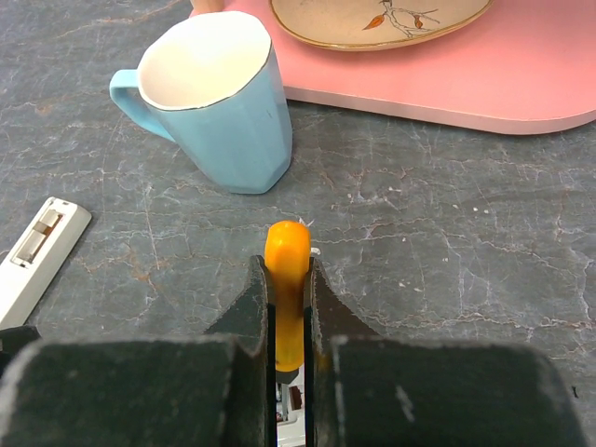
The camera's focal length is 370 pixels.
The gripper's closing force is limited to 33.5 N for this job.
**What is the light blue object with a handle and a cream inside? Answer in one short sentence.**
It is a mug.

**Guess how far the spot at (287, 256) is from the lens. (in meters) Number only.**
0.119

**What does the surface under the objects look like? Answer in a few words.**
Dark grey, veined stone-like surface

**Give the depth of the light blue mug at (219, 102) relative to the camera. (in meters) Number only.**
0.191

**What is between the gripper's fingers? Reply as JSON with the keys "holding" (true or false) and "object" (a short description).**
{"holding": true, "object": "slim orange object with a rounded end"}

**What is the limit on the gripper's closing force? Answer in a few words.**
33.5 N

